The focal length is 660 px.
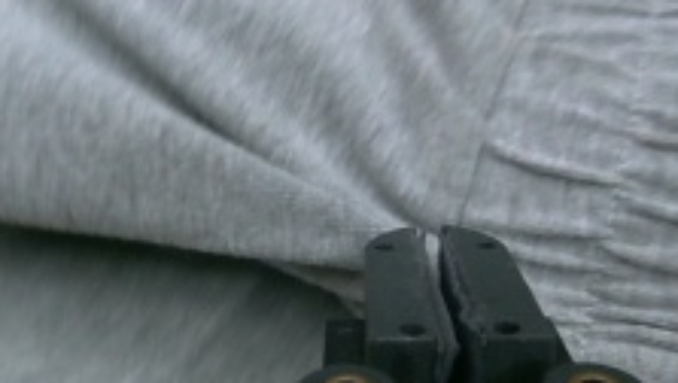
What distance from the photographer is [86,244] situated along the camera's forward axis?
0.15 metres

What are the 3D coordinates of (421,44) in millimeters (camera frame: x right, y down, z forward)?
(25, -43, 197)

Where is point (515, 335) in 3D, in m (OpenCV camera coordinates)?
(0.021, 0.017, 0.077)

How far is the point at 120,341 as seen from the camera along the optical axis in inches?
5.43

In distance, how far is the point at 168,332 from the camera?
14.3 centimetres

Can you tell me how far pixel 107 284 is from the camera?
148 mm

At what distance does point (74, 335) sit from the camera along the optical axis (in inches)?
5.32

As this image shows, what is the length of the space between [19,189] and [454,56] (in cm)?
12.2

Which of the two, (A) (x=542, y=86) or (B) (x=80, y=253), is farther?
(A) (x=542, y=86)

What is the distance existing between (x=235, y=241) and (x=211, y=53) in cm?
6.2

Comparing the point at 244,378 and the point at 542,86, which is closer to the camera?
the point at 244,378

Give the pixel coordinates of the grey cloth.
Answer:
(190, 101)

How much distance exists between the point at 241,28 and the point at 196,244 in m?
0.07

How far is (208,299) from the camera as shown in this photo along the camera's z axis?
6.02 inches

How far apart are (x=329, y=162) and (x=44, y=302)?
74 millimetres

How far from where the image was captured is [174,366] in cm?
13.8

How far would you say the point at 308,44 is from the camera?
0.610 ft

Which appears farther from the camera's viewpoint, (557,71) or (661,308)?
(557,71)
